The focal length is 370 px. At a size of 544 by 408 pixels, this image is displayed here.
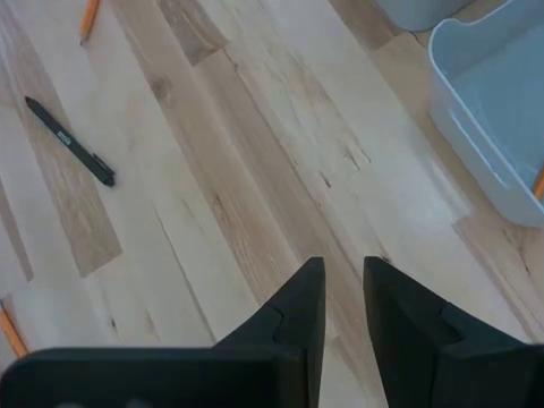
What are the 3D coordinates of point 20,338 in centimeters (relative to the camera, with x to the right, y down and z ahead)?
(-22.4, 12.1, 35.0)

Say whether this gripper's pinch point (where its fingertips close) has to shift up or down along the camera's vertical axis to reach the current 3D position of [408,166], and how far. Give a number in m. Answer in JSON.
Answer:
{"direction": "up", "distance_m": 0.048}

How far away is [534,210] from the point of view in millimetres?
186

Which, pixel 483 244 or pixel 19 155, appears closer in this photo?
pixel 483 244

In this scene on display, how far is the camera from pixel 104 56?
1.229ft

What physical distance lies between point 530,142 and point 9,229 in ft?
1.506

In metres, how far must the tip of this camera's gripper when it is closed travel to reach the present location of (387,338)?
0.030

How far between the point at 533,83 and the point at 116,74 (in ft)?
1.181

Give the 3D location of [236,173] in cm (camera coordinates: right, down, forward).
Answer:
(-2.9, -2.5, 31.2)

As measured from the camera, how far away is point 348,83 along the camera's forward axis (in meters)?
0.295

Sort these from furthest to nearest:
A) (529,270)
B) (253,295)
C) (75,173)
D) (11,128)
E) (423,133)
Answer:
1. (11,128)
2. (75,173)
3. (253,295)
4. (423,133)
5. (529,270)

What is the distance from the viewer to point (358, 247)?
0.271 metres

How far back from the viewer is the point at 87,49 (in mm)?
383

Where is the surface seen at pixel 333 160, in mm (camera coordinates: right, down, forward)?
(49, -34, 288)

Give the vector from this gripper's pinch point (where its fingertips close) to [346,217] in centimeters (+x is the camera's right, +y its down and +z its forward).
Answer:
(3.6, -0.9, 17.0)

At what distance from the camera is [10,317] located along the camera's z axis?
1.172 ft

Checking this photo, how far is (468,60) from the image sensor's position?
0.261m

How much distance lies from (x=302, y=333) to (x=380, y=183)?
0.749ft

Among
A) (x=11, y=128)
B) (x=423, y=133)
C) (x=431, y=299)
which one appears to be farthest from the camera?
(x=11, y=128)

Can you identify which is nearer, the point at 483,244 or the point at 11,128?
the point at 483,244

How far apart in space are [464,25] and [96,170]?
31.5cm

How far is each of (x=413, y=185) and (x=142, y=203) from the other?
0.229 meters

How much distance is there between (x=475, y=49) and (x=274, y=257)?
0.711ft

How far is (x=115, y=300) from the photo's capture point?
0.327m

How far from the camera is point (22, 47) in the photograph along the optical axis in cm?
41.0

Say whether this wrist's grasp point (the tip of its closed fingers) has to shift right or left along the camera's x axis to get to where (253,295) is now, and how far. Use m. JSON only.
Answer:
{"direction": "left", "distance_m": 0.035}
